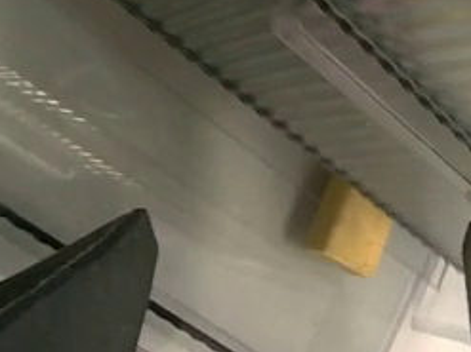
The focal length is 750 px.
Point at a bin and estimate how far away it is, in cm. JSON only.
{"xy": [109, 27], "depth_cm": 20.0}
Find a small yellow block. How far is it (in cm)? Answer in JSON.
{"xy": [349, 223], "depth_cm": 23.4}
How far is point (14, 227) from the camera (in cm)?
18.4
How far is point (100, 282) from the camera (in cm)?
12.2
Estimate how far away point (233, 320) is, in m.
0.224
